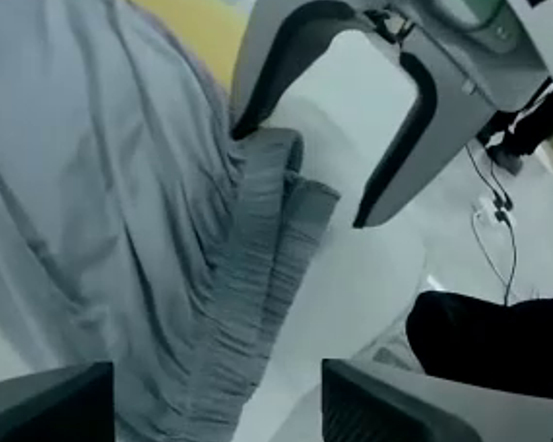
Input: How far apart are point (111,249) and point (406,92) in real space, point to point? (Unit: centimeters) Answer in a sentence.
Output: The direct distance between point (111,249) and point (406,92) works out to 39.2 centimeters.
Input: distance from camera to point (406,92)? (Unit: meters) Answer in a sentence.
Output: The z-distance from the camera to point (406,92) is 0.363 meters.
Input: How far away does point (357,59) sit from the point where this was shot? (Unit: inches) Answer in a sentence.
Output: The camera sees point (357,59) at a depth of 14.0 inches.
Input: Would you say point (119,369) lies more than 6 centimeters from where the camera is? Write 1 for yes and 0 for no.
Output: 1
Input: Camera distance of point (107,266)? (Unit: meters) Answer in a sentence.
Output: In this image, the depth of point (107,266) is roughly 0.126 meters.
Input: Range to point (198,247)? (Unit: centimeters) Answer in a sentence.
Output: The depth of point (198,247) is 15.3 centimeters.
